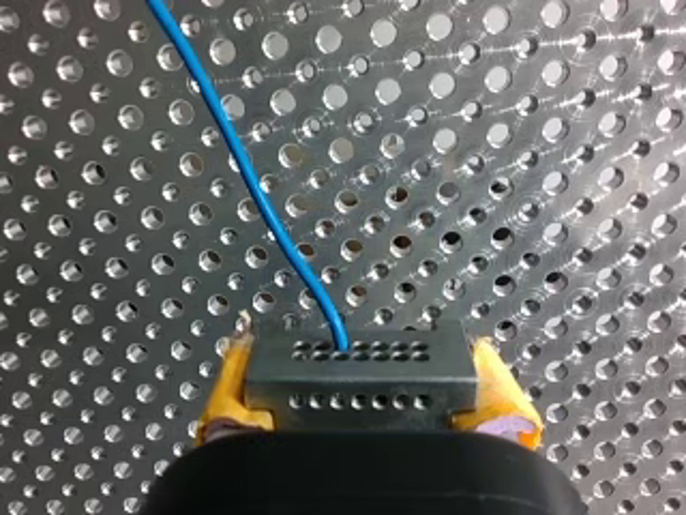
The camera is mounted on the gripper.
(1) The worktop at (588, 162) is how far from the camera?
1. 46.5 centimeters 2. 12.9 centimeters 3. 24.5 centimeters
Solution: 3
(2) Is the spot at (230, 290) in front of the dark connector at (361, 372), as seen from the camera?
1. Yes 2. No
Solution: 2
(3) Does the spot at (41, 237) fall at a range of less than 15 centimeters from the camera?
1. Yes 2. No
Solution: 2
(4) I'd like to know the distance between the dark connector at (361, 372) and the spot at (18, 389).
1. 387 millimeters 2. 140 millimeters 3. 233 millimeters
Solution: 3
